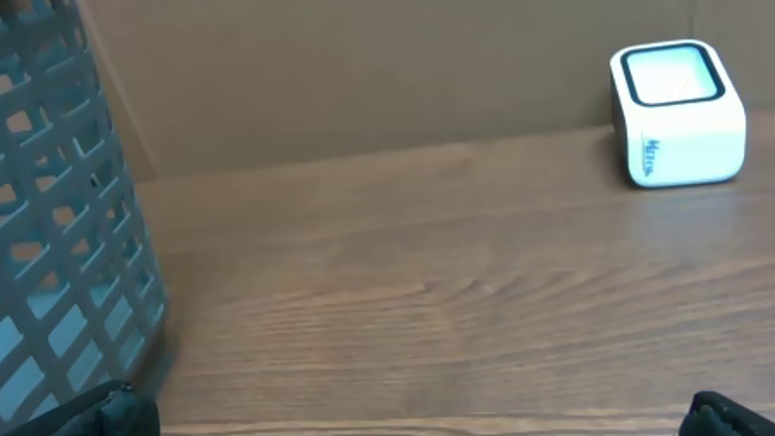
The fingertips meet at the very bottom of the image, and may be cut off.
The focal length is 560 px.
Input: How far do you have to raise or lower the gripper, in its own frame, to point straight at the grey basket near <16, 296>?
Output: Down 59 millimeters.
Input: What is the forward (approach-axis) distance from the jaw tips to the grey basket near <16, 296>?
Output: About 123 millimeters.
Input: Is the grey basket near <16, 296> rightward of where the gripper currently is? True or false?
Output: False.
